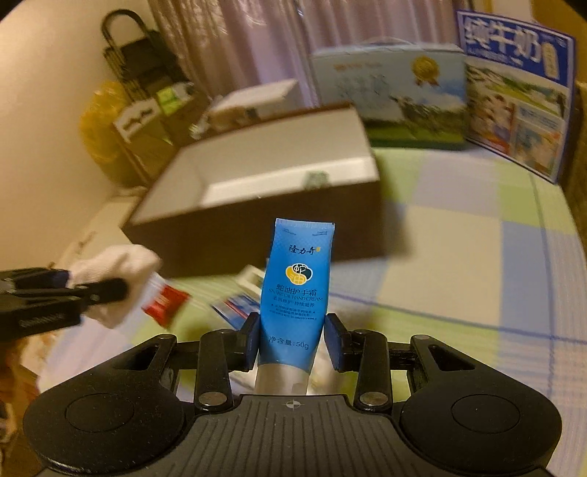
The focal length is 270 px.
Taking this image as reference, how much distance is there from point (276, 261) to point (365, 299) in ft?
0.605

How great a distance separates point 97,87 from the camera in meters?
1.105

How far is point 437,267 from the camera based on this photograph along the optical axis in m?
0.289

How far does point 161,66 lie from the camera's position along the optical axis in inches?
54.80

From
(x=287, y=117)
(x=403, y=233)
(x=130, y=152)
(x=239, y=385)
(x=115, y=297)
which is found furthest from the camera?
(x=130, y=152)

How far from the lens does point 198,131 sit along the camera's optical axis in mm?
1066

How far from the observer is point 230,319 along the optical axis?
0.863 ft

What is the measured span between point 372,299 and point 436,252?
0.104 m

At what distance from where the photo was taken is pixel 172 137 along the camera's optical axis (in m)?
1.040

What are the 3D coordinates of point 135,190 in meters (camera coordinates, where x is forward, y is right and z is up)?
(1.366, -0.903, 0.365)

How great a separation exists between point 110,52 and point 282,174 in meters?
1.659

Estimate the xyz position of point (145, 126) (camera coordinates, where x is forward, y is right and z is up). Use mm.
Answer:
(1145, -750, 653)

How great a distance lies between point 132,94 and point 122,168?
1.614 feet

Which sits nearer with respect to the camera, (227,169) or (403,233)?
(403,233)

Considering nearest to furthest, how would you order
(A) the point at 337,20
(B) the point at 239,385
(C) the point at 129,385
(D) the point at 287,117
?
(C) the point at 129,385 < (B) the point at 239,385 < (D) the point at 287,117 < (A) the point at 337,20

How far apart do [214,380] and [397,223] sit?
33.6 centimetres

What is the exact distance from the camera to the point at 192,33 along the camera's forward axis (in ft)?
4.022

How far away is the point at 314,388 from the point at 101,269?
0.692 feet

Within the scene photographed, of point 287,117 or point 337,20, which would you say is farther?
point 337,20

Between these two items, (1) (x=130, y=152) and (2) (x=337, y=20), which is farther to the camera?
(1) (x=130, y=152)

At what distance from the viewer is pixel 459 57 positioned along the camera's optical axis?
0.940 ft

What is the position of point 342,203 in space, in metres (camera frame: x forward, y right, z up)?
(0.263, 0.048, 0.050)

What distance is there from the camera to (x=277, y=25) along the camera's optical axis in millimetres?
1065
